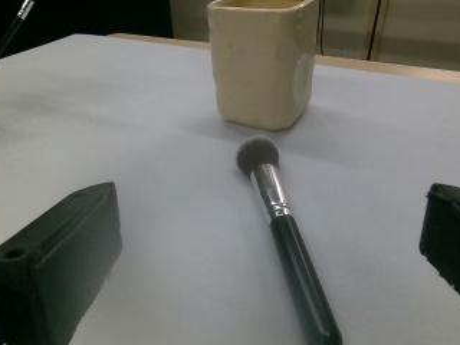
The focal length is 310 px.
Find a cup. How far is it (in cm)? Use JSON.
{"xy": [260, 29], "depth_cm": 24.1}
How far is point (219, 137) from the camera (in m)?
0.301
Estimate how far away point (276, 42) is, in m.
0.243
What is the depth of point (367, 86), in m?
0.370
